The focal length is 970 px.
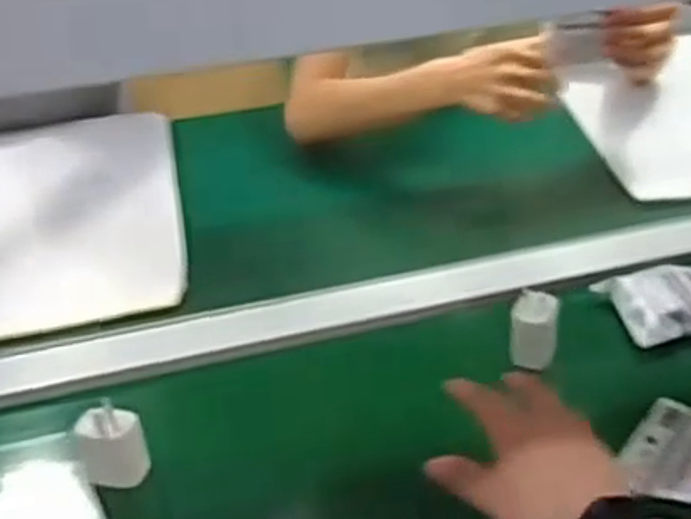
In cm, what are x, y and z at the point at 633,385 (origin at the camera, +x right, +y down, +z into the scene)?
(23.4, 10.3, 78.1)

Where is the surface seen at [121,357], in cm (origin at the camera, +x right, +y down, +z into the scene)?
(-18.3, 8.0, 82.8)

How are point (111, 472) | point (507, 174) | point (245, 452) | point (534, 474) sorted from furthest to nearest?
point (507, 174)
point (245, 452)
point (111, 472)
point (534, 474)

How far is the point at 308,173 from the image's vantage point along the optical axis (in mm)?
1049

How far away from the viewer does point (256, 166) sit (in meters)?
1.027

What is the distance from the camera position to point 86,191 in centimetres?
98.9

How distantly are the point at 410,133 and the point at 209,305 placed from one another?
0.320 meters

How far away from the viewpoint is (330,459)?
86.8 centimetres

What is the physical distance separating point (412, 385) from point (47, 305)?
1.068ft

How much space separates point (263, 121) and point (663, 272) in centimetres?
47.7

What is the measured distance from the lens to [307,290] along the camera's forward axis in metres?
0.882

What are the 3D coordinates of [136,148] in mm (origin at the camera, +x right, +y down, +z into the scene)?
(-221, -119, 1053)

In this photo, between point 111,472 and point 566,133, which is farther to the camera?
point 566,133

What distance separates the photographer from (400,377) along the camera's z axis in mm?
875

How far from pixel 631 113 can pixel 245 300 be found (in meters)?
0.514

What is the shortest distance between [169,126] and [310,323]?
34.4 cm

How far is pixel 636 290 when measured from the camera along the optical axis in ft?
2.643

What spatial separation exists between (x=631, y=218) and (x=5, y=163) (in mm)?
647

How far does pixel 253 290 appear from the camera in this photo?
87.9 centimetres

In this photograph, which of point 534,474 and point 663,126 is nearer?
point 534,474

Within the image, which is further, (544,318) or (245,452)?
(245,452)

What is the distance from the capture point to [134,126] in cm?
109.4

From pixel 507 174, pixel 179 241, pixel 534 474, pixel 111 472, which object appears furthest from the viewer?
pixel 507 174
